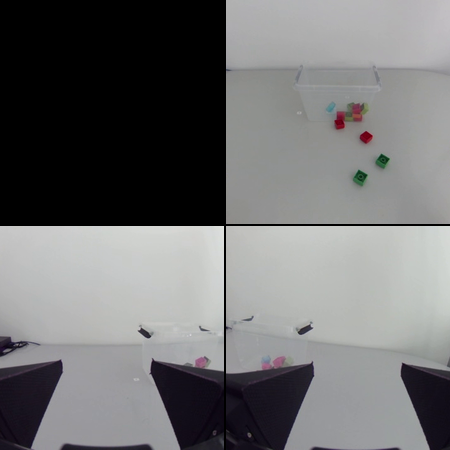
[request] Does pixel (423, 389) or the container seen at (267, 341) sit farther from the camera? Tell me briefly.
[reply] Looks like the container seen at (267, 341).
[request] Is the separation between pixel (325, 345) and the camera under 200 cm? Reply YES or NO.
[reply] YES
[request] is pixel (406, 378) behind pixel (291, 293) depth-wise
Reply YES or NO.
[reply] NO
[request] How much distance separates the camera from pixel (375, 321)? Measure in cm. Tell me briefly.
[reply] Estimated at 76 cm.
[request] Depth to pixel (253, 279), please. Measure in cm. Answer in a sentence.
[reply] Its depth is about 77 cm.
[request] How far is pixel (282, 289) from where the picture was taken? Measure in cm. Answer in a sentence.
[reply] Pixel (282, 289) sits about 77 cm away.
[request] need distance pixel (406, 378) to the container seen at (267, 341)
Measure in cm. Answer in a sentence.
[reply] It comes to 39 cm.
[request] What's the spatial distance between pixel (423, 389) and pixel (253, 279)? Measure in cm. Answer in a sentence.
[reply] It comes to 103 cm.
